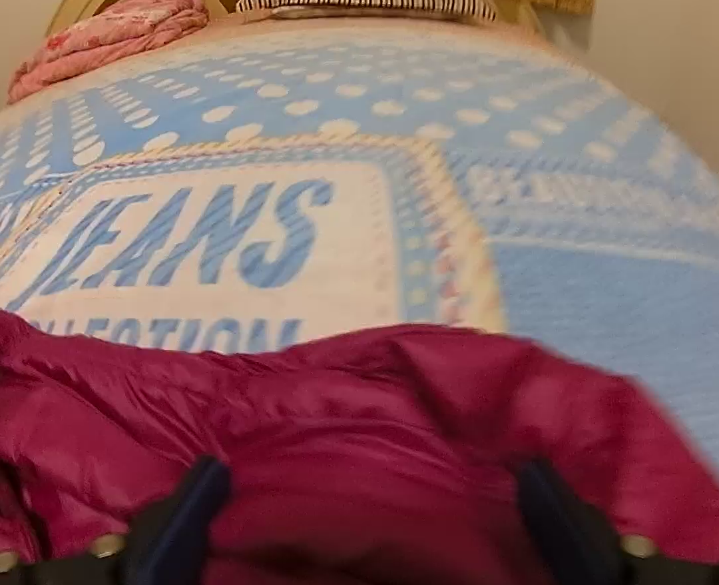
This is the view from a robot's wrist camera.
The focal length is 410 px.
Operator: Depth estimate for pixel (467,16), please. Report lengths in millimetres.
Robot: 820 millimetres.
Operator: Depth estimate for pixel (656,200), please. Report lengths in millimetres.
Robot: 237 millimetres.
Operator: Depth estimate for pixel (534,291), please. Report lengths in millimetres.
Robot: 167 millimetres.
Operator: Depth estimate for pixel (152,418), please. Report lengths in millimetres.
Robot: 111 millimetres.
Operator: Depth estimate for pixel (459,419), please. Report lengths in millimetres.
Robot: 107 millimetres.
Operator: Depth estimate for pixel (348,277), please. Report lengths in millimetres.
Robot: 172 millimetres.
